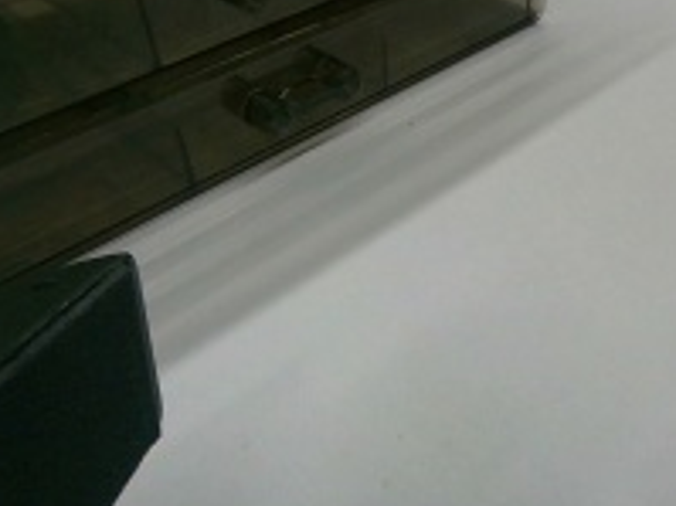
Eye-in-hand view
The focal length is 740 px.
Give me the depth of pixel (307,310).
About 17.4 centimetres.
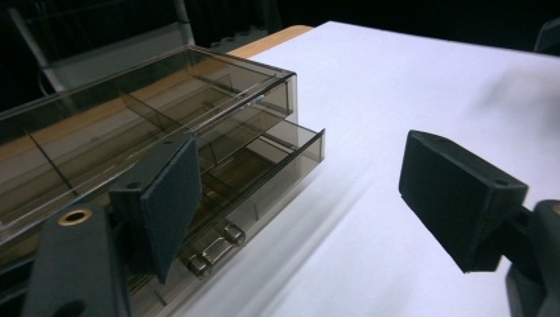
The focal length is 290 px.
Give me the depth of pixel (311,140).
About 21.4 centimetres.
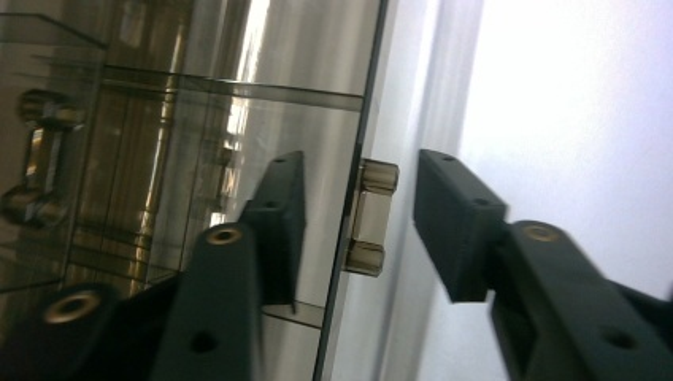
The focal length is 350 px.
Give me the depth of pixel (319,48).
About 16.0 centimetres.
